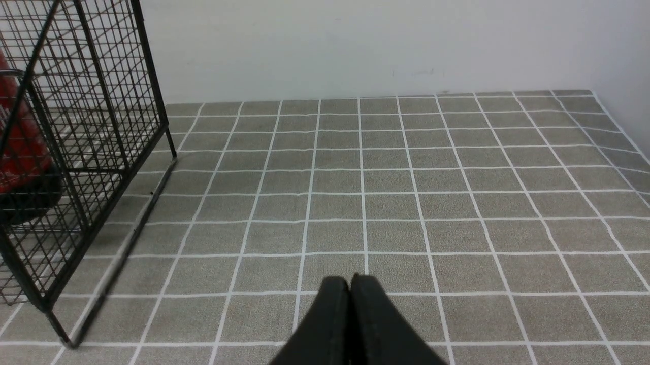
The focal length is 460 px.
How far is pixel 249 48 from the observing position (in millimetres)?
565

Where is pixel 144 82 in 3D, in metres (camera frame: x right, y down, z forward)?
(-0.235, -0.134, 0.572)

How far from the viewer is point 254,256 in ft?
1.24

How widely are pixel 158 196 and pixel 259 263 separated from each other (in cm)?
15.0

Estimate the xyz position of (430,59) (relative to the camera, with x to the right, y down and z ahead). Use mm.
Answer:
(120, -165, 578)

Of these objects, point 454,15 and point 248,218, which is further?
point 454,15

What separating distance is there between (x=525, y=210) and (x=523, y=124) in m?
0.16

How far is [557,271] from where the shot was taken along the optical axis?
1.165 feet

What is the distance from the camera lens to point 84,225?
0.37 m

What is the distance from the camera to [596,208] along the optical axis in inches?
16.37

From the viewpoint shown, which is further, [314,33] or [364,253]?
[314,33]

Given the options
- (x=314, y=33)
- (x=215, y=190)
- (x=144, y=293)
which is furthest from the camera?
(x=314, y=33)

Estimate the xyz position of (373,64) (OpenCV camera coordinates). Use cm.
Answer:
(4.9, -15.9, 58.0)

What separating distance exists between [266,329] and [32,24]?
44.9 cm

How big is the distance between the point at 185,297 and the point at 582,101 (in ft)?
1.70

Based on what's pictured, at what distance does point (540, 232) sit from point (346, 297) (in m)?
0.34

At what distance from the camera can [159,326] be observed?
325 millimetres

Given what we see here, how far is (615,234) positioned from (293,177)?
29.3 centimetres

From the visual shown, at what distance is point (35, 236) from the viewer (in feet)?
1.25

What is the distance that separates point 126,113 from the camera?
58.6cm

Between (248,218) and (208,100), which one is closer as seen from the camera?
(248,218)

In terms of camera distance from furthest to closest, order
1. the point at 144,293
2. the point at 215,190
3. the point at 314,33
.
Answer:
the point at 314,33 > the point at 215,190 > the point at 144,293

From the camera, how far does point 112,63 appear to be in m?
0.57
